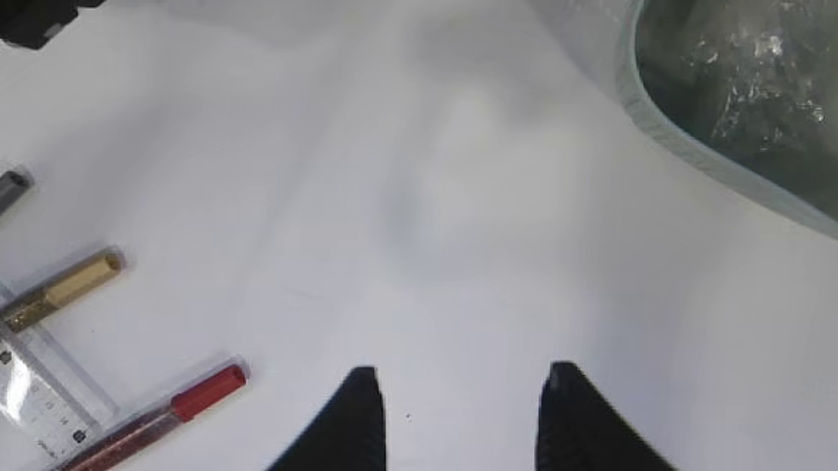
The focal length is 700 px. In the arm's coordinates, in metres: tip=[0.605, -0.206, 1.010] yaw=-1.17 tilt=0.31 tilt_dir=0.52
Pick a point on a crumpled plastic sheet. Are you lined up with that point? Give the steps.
Crumpled plastic sheet: at (748, 32)
Spot straight below the gripper: (465, 235)
Gap right in the picture ≈ 0.116 m
Gap up in the picture ≈ 0.087 m
Picture right, in the arm's axes = (cos(yaw), sin(yaw)) = (cos(-1.17), sin(-1.17)) = (0.390, -0.921)
Picture up, in the arm's axes = (-sin(yaw), cos(yaw)) = (0.921, 0.390)
Move = gap right * picture right + gap up * picture up = 0.116 * (0.390, -0.921) + 0.087 * (0.921, 0.390) = (0.125, -0.073) m
New position = tip + move = (0.605, -0.206) + (0.125, -0.073) = (0.730, -0.279) m
Length of the move = sqrt(0.125^2 + (-0.073)^2) = 0.145 m
Lined up (within 0.02 m)? 0.145 >= 0.02, so no
